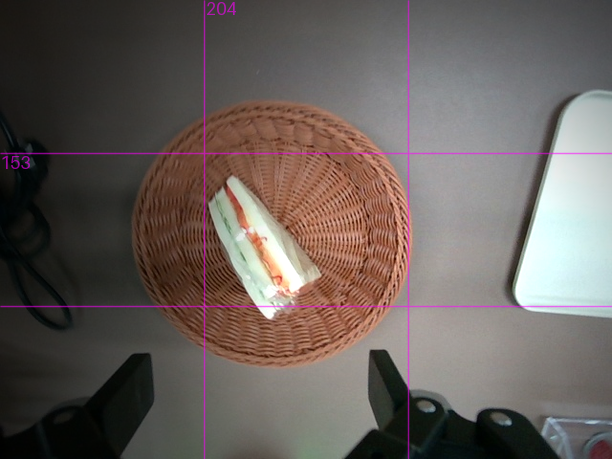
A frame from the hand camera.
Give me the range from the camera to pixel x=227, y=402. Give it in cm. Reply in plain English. The distance from the camera to pixel x=227, y=402 is 50.6 centimeters.
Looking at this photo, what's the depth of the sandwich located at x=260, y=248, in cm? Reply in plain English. The range from the camera to the sandwich located at x=260, y=248 is 34.8 centimeters.
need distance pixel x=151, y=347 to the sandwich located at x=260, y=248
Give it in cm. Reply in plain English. The straight-line distance between pixel x=151, y=347 and the sandwich located at x=260, y=248 is 24.5 centimeters.
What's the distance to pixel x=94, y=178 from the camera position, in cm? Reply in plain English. The distance from the camera to pixel x=94, y=178 is 41.6 centimeters.
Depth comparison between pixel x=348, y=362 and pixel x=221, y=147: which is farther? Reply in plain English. Ranking pixel x=348, y=362 and pixel x=221, y=147 by depth, the farther comes out as pixel x=348, y=362.
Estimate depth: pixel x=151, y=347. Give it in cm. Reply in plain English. Pixel x=151, y=347 appears at a camera distance of 47.9 centimeters.
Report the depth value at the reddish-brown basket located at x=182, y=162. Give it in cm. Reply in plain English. From where the picture was taken, the reddish-brown basket located at x=182, y=162 is about 37.6 centimeters away.
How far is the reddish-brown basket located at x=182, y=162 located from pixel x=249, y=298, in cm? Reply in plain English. Going straight from the reddish-brown basket located at x=182, y=162 to pixel x=249, y=298 covers 17.5 centimeters.
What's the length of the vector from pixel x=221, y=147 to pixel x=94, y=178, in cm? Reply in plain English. Pixel x=221, y=147 and pixel x=94, y=178 are 15.4 centimeters apart.
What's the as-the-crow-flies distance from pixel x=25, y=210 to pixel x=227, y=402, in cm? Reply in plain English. Pixel x=227, y=402 lies at a distance from pixel x=25, y=210 of about 34.3 centimeters.
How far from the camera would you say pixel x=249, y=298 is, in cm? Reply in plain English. In camera coordinates, pixel x=249, y=298 has a depth of 44.9 centimeters.
